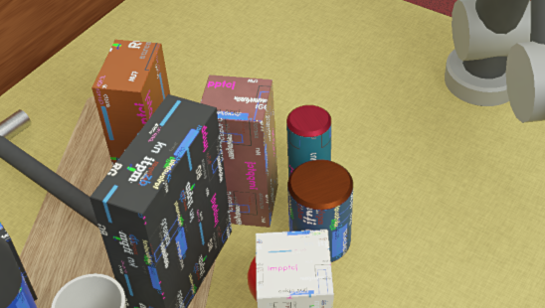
the box seen at (x=294, y=299) observed depth	71.5 cm
foreground pick, the hammer seen at (x=23, y=163) vs the surface at (x=0, y=226)	The surface at (x=0, y=226)
nearer the camera, the surface at (x=184, y=220) or the surface at (x=45, y=130)	The surface at (x=184, y=220)
nearest pick (the surface at (x=341, y=176), the surface at (x=85, y=161))	The surface at (x=341, y=176)
the surface at (x=129, y=302) depth from viewpoint	89.4 cm
